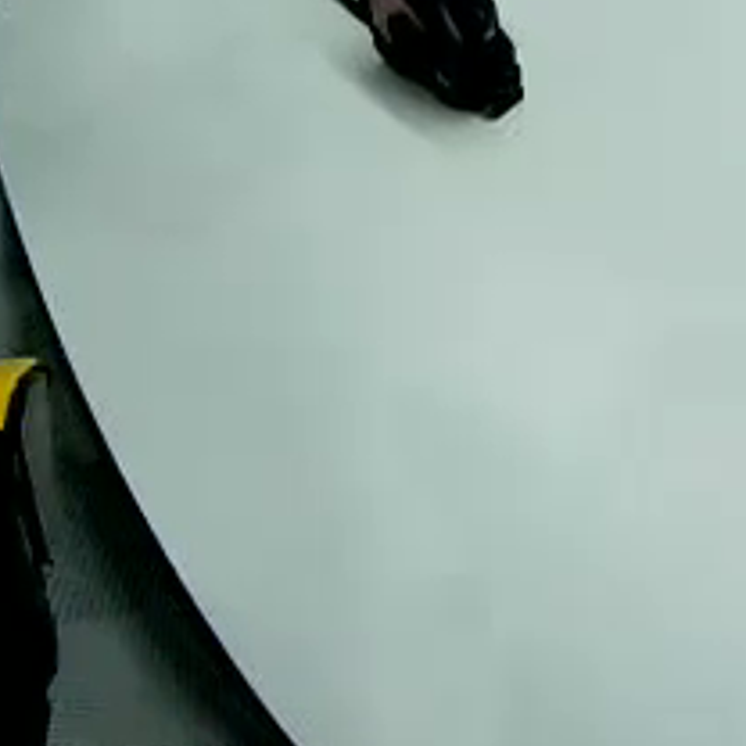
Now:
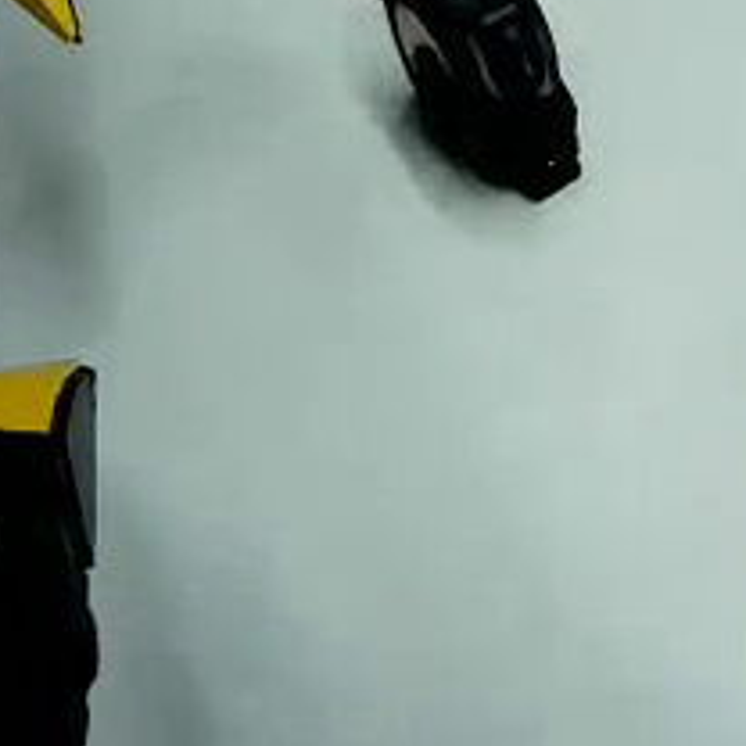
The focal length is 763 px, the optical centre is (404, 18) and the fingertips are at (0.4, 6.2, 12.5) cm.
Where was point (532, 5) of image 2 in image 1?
out of view
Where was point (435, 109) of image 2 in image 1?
[408, 57]
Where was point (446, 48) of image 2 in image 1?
[419, 10]
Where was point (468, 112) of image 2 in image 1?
[438, 55]
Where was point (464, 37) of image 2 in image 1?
[433, 0]
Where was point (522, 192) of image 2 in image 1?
[481, 114]
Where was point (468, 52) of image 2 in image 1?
[437, 10]
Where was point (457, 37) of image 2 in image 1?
[428, 0]
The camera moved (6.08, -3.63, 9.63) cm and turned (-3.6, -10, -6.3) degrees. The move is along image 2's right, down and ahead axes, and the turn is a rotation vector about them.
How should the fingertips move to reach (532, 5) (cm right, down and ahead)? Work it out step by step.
Same point in image 1: out of view, so can't triangulate
Depth by eye ~ 28.9 cm
Right of the camera = (x - centre x) * depth / focal length = (532 - 404) * 28.9 / 763 = 4.8 cm
Down from the camera = (y - centre y) * depth / focal length = (5 - 18) * 28.9 / 763 = -0.5 cm
Offset = (right, down, depth) - fingertips = (4.8, -0.5, 28.9) - (0.4, 6.2, 12.5) = (4.4, -6.7, 16.4) cm
Between the fingers? no
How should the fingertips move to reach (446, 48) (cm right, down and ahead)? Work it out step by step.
Same point in image 1: (419, 10)
Lens distortion: small
Without the rotation = (419, 10) rotated by (3.6, 10, 6.3) degrees = (558, -30)
Shift in x = 558 - 446 = 112 px
Pixels from centre = 558 - 404 = 154 px
Depth = (focal length * move right - pixels from centre * move ahead) / shift = (763 * 6.08 - 154 * 9.63) / 112 = (4639.04 - 1483.02) / 112 = 3156.02 / 112 = 28.2 cm
Right of the camera = (x - centre x) * depth / focal length = (446 - 404) * 28.2 / 763 = 1.6 cm
Down from the camera = (y - centre y) * depth / focal length = (48 - 18) * 28.2 / 763 = 1.1 cm
Offset = (right, down, depth) - fingertips = (1.6, 1.1, 28.2) - (0.4, 6.2, 12.5) = (1.2, -5.1, 15.7) cm
Between the fingers? no
